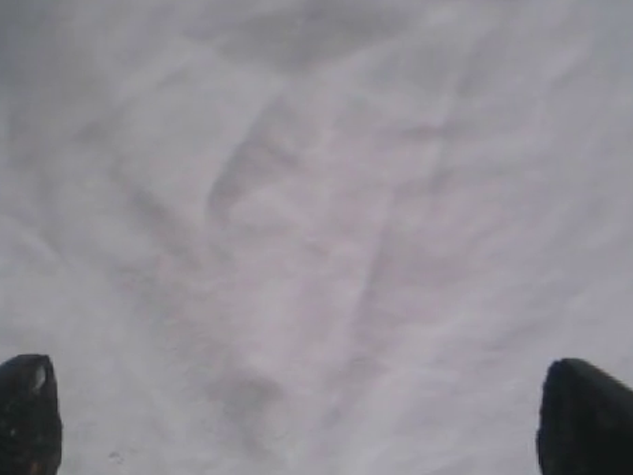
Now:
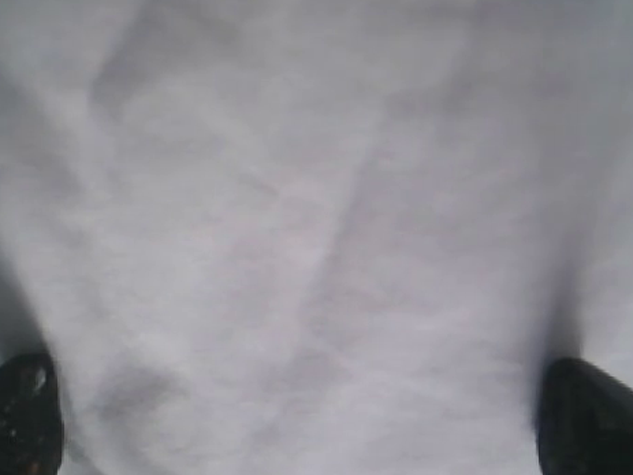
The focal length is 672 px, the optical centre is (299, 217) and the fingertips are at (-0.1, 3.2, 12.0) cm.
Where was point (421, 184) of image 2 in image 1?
[422, 239]
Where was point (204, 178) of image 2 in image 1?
[282, 249]
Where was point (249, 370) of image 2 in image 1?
[318, 372]
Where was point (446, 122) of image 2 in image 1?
[434, 199]
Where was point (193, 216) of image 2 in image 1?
[276, 273]
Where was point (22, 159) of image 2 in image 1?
[165, 250]
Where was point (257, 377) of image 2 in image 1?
[324, 377]
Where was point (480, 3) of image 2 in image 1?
[448, 123]
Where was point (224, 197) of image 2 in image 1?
[295, 259]
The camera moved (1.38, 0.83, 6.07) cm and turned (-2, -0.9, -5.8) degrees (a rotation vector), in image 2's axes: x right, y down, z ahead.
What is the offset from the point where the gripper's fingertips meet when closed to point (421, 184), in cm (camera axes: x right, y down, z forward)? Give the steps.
In image 1: (422, 239)
Lens distortion: small
Corrected for the turn = (422, 239) rotated by (2, 0.9, 5.8) degrees = (431, 228)
Parallax in y = 228 - 184 = 44 px
Pixels from centre = 228 - 217 = 11 px
Depth = (focal length × move down - pixels from centre × move ahead) / parallax = (672 × 0.83 - 11 × 6.07) / 44 = (557.76 - 66.77) / 44 = 490.99 / 44 = 11.2 cm
Right of the camera = (x - centre x) × depth / focal length = (421 - 299) × 11.2 / 672 = 2.0 cm
Down from the camera = (y - centre y) × depth / focal length = (184 - 217) × 11.2 / 672 = -0.5 cm
From the fingertips = (right, down, depth) - fingertips = (2.0, -0.5, 11.2) - (-0.1, 3.2, 12.0) = (2.1, -3.7, -0.8) cm
Would closing now pinch that exact spot? no
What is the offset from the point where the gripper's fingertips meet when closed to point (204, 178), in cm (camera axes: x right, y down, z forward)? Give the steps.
In image 1: (282, 249)
Lens distortion: small
Corrected for the turn = (282, 249) rotated by (2, 0.9, 5.8) degrees = (291, 224)
Parallax in x = 291 - 204 = 87 px
Pixels from centre = 291 - 299 = -8 px
Depth = (focal length × move right - pixels from centre × move ahead) / parallax = (672 × 1.38 - (-8) × 6.07) / 87 = (927.36 - (-48.56)) / 87 = 975.92 / 87 = 11.2 cm
Right of the camera = (x - centre x) × depth / focal length = (204 - 299) × 11.2 / 672 = -1.6 cm
Down from the camera = (y - centre y) × depth / focal length = (178 - 217) × 11.2 / 672 = -0.6 cm
From the fingertips = (right, down, depth) - fingertips = (-1.6, -0.6, 11.2) - (-0.1, 3.2, 12.0) = (-1.5, -3.8, -0.8) cm
Would closing now pinch that exact spot? no
